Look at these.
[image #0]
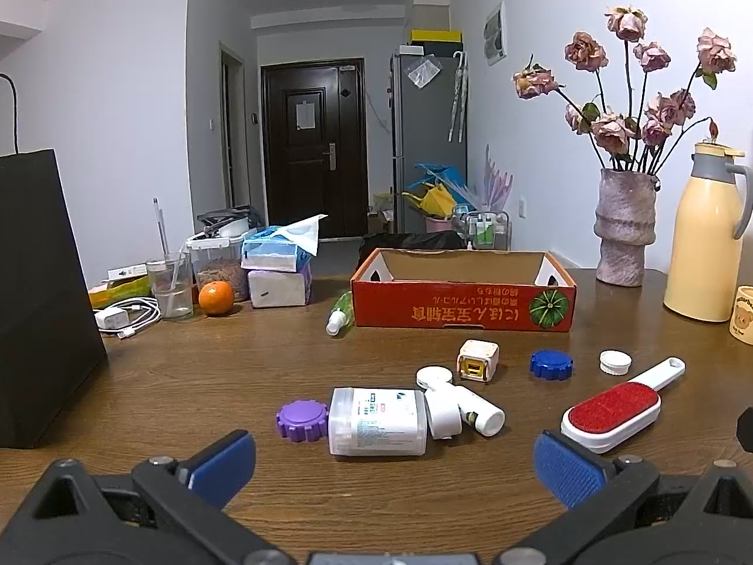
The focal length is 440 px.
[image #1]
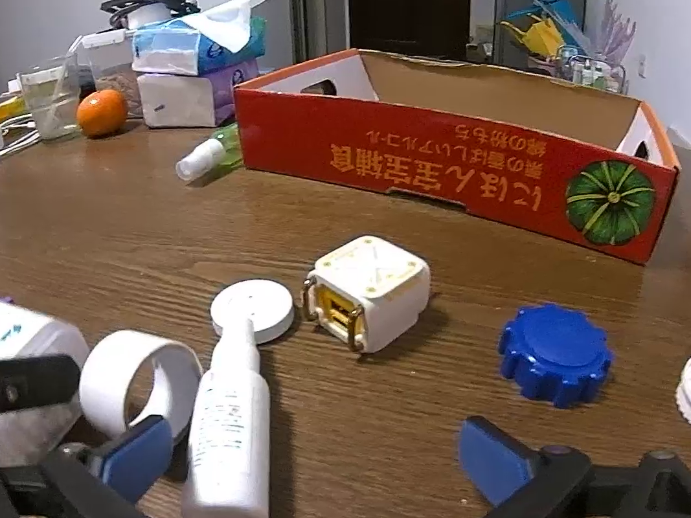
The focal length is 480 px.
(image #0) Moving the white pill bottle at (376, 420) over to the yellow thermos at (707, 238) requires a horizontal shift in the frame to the right.
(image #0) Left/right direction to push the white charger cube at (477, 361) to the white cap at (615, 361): right.
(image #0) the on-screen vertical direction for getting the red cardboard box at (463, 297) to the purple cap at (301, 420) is down
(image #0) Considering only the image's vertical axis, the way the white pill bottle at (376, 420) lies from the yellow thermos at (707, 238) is down.
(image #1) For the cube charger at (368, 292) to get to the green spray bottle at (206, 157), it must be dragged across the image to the left.
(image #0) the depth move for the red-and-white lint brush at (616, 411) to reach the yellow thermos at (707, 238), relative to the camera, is farther
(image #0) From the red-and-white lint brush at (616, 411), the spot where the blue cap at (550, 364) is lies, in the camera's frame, 0.028 metres to the left, 0.035 metres up and 0.119 metres forward.
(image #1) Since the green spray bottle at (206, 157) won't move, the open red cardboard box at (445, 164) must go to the left in the image to meet it.
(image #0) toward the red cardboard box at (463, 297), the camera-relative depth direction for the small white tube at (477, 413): farther
